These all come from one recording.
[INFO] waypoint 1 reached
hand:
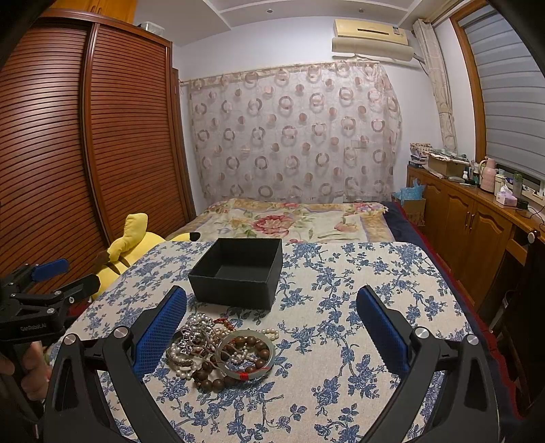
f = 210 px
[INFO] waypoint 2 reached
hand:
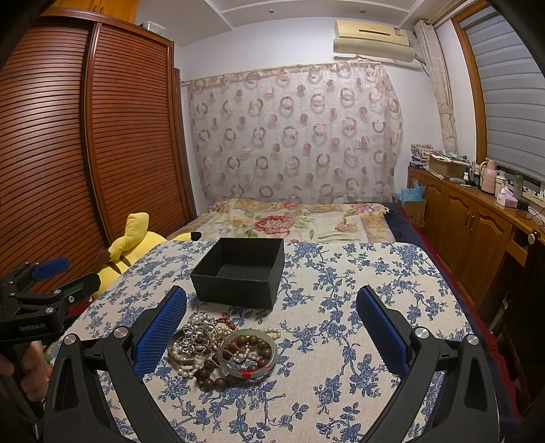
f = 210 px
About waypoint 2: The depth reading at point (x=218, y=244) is forty centimetres.
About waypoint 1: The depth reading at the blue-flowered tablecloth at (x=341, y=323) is twenty-six centimetres.
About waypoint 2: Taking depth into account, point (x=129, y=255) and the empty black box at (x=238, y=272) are fifty-four centimetres apart.
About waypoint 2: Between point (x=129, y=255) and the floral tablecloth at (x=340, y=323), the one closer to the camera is the floral tablecloth at (x=340, y=323).
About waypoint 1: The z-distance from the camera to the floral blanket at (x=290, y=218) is one hundred thirty-six centimetres.
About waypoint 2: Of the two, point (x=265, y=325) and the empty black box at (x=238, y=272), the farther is the empty black box at (x=238, y=272).
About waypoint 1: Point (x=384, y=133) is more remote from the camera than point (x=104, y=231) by ninety-eight centimetres.
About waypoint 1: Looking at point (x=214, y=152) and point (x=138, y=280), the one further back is point (x=214, y=152).
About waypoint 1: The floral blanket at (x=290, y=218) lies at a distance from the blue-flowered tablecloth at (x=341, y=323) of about one hundred twelve centimetres.
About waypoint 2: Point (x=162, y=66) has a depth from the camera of ninety-five centimetres.
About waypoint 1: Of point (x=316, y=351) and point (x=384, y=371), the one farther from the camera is point (x=316, y=351).
